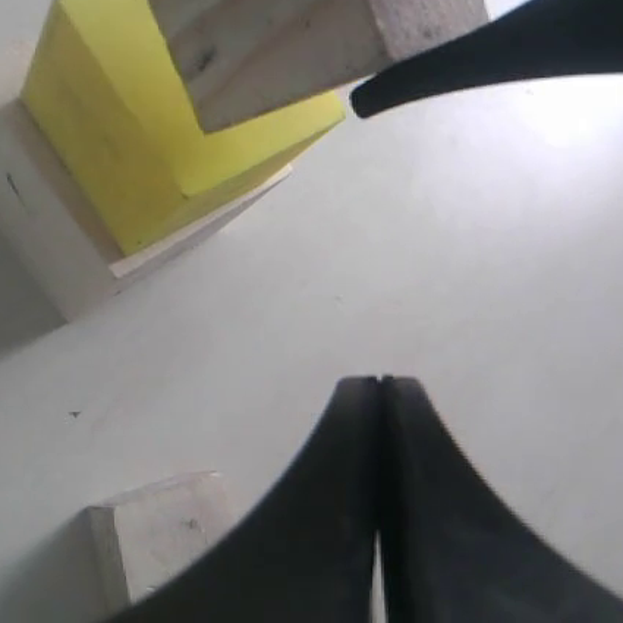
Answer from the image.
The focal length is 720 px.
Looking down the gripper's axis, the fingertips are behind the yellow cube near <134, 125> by 81 millimeters.
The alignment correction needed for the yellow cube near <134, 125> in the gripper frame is 63 millimeters left and 34 millimeters up.
